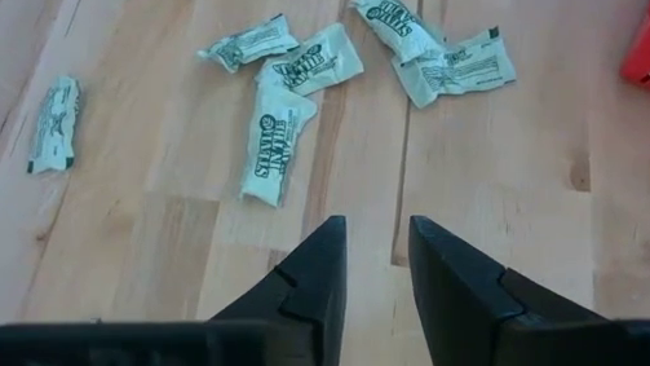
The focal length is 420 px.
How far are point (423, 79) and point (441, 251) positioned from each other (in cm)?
14.0

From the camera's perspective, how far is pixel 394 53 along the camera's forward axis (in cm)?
21.8

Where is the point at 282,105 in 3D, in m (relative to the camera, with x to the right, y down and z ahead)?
(-0.021, -0.039, 0.210)

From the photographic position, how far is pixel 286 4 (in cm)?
23.8

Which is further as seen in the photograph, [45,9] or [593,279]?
[45,9]

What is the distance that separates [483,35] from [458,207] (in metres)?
0.09

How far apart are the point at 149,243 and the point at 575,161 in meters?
0.21

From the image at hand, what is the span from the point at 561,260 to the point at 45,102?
27.5 cm

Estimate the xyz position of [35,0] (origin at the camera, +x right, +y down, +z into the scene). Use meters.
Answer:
(-0.183, -0.116, 0.270)

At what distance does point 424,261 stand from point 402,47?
0.14 metres

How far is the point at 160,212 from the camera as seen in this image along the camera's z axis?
0.22 metres

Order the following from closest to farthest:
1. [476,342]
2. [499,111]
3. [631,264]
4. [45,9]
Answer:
[476,342], [631,264], [499,111], [45,9]

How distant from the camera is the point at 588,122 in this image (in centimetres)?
19.3

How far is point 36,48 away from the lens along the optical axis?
0.26 m

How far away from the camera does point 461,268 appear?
74 mm

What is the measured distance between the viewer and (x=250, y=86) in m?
0.23

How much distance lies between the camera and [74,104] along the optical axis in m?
0.23

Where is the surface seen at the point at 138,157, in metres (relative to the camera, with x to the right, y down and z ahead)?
(-0.098, -0.014, 0.228)

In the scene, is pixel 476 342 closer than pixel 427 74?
Yes

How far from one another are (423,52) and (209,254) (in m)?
0.14

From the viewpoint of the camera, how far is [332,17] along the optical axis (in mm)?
231

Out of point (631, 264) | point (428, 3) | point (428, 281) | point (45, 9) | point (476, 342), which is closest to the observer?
point (476, 342)

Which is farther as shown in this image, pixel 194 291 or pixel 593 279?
pixel 194 291
